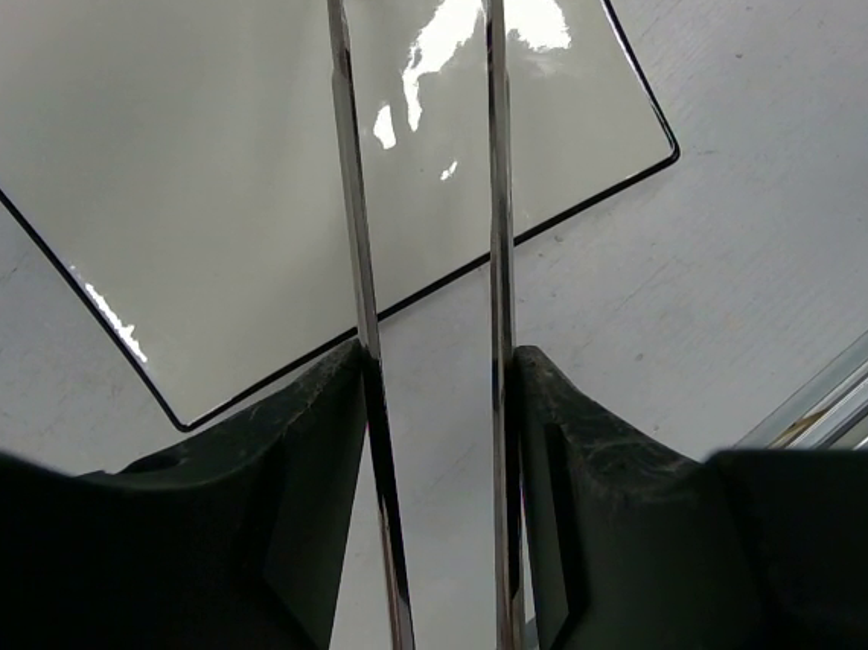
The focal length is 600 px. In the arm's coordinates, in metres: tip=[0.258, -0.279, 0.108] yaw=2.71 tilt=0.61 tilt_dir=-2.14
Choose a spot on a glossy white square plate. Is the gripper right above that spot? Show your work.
Glossy white square plate: at (160, 121)
Going straight down, the gripper lands at: (429, 273)
Offset right in the picture: about -0.094 m
Offset up in the picture: about 0.057 m
Picture right, in the arm's axes = (cos(yaw), sin(yaw)) = (cos(2.71), sin(2.71)) = (-0.908, 0.418)
Picture up, in the arm's axes = (-sin(yaw), cos(yaw)) = (-0.418, -0.908)
Move = offset right * picture right + offset up * picture up = -0.094 * (-0.908, 0.418) + 0.057 * (-0.418, -0.908) = (0.062, -0.091) m
Target = tip + move = (0.258, -0.279) + (0.062, -0.091) = (0.320, -0.370) m
Distance to move = sqrt(0.062^2 + (-0.091)^2) = 0.110 m
Lined up (within 0.02 m)? 0.110 >= 0.02, so no
